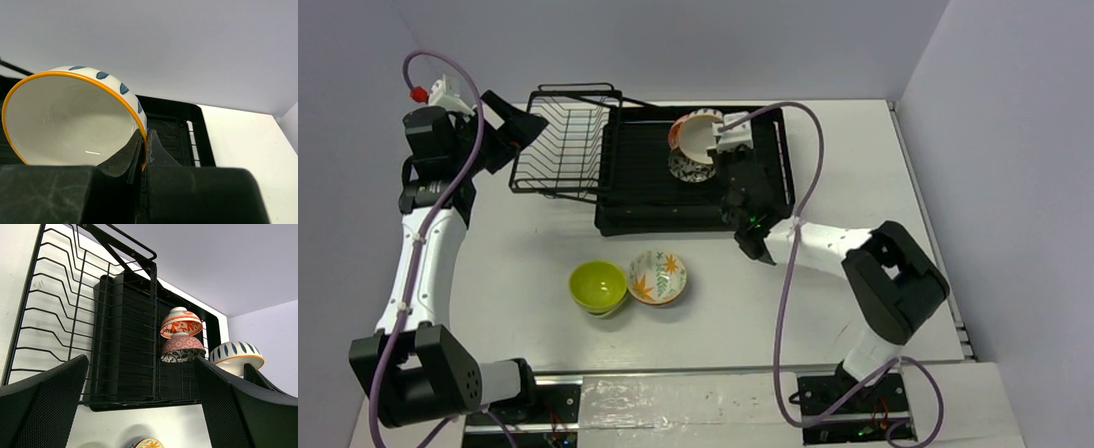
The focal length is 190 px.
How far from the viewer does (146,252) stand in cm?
51.3

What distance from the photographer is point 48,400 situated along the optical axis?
0.090m

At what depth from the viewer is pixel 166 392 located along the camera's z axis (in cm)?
50.7

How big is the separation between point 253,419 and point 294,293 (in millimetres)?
891

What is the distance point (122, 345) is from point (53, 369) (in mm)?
341

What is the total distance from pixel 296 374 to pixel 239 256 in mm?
545

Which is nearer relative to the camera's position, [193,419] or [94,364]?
[94,364]

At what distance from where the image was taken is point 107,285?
39.1 centimetres

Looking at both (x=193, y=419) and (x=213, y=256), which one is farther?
(x=193, y=419)

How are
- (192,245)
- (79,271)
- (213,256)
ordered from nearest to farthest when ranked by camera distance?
(79,271) → (192,245) → (213,256)

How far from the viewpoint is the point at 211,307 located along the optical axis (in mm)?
869

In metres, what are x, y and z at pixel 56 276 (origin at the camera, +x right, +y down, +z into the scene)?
(-0.201, -0.129, 0.401)

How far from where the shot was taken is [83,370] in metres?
0.139

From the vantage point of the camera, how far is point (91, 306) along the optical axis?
445 millimetres

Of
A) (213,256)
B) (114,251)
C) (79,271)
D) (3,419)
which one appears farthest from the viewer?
(213,256)

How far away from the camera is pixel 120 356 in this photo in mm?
440

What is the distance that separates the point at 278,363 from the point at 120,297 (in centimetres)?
76.8

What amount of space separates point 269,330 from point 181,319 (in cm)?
61.2

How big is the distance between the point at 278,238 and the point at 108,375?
53.2cm

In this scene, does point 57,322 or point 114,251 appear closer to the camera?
point 114,251

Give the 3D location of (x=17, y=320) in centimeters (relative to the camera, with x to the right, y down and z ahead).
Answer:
(-14.4, -1.7, 20.1)

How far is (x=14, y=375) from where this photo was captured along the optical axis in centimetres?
31.6

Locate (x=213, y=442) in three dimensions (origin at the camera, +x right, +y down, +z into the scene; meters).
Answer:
(0.037, 0.062, 0.107)
